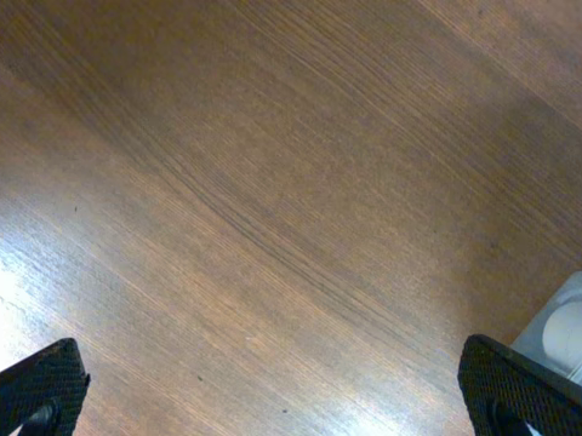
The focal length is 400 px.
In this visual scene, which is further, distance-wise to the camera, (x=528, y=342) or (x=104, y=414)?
(x=104, y=414)

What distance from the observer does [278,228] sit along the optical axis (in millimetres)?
375

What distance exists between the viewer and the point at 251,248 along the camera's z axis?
37.7 cm

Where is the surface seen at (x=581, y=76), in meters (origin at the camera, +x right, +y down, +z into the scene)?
(0.263, -0.128, 0.363)

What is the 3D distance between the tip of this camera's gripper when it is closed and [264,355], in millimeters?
309

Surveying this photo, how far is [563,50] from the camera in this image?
362 mm

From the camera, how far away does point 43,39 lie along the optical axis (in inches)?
14.22

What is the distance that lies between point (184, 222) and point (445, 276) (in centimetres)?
25.4

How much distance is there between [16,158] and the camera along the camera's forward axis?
37.0 cm

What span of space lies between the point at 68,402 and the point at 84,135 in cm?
34.0

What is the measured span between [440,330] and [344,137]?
206mm

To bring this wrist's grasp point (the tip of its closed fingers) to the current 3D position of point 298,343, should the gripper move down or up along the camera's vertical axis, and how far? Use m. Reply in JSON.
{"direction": "down", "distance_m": 0.089}

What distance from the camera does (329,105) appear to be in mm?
366

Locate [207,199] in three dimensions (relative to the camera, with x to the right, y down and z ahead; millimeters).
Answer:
(-79, -18, 373)

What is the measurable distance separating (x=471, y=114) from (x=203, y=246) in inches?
10.97

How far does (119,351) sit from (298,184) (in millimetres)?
244

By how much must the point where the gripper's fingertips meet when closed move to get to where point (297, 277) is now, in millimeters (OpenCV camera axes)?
(11, 24, 284)

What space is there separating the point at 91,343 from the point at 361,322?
270 millimetres

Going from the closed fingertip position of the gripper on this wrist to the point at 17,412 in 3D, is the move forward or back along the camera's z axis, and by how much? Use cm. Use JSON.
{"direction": "back", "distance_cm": 2.6}

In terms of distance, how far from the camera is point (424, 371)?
38.7 cm

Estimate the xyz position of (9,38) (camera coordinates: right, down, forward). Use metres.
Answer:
(-0.268, -0.171, 0.361)

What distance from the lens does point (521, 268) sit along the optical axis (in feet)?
1.24

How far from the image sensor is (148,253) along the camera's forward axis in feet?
1.24

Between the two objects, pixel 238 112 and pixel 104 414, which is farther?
pixel 104 414
